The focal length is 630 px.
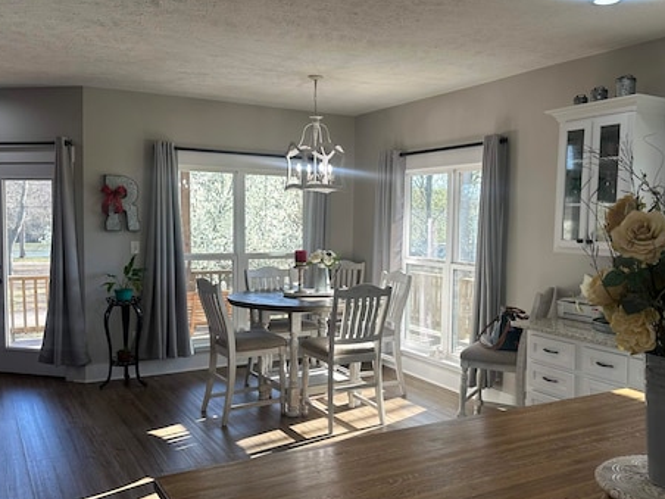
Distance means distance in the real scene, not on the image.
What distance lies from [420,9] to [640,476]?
9.00 feet

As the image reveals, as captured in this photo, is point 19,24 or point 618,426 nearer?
point 618,426

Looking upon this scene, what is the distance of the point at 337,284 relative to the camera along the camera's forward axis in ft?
20.3

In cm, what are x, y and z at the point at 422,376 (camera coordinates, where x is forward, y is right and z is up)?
(599, 87, -122)

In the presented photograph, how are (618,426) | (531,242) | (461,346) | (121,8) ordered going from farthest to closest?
(461,346)
(531,242)
(121,8)
(618,426)

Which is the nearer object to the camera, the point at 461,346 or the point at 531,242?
the point at 531,242

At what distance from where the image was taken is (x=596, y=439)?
5.48ft

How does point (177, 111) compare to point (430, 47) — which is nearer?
point (430, 47)

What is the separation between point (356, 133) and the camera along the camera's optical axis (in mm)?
7084

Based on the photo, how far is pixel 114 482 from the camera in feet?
12.1

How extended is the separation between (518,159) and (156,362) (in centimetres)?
381

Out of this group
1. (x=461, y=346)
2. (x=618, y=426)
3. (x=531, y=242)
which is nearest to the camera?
(x=618, y=426)

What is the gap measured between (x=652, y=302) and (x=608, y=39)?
322cm

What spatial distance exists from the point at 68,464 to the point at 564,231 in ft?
11.3

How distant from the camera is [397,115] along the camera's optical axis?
6.35 metres

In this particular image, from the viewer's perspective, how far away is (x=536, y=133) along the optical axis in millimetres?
4692

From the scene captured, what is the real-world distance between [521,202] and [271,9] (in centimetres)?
244

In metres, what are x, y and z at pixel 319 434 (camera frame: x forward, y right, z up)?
(4.46, -0.08, -1.31)

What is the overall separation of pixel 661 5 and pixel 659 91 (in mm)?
713

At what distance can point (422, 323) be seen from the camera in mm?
6176

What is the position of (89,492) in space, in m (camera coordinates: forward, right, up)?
(3.54, -1.33, -1.33)

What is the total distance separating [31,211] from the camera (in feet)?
20.1

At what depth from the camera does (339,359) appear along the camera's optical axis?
461 centimetres
